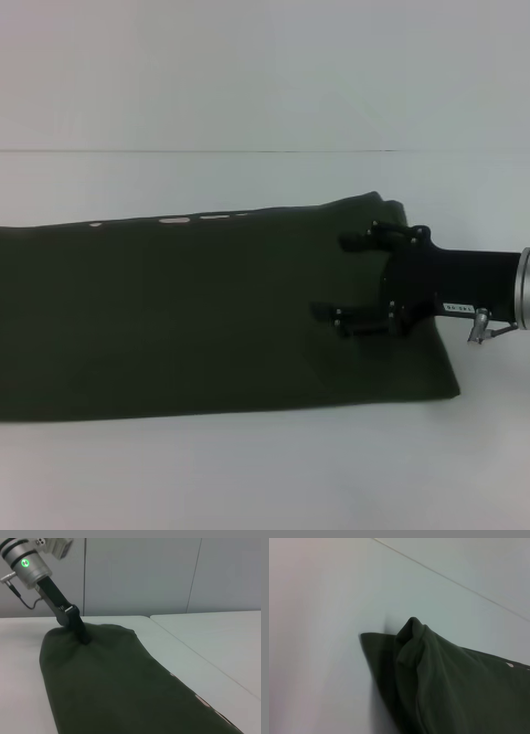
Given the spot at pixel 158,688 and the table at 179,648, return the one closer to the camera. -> spot at pixel 158,688
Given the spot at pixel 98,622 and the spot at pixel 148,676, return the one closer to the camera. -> spot at pixel 148,676
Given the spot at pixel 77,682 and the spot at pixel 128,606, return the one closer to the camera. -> spot at pixel 77,682
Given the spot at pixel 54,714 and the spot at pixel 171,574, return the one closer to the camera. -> spot at pixel 54,714
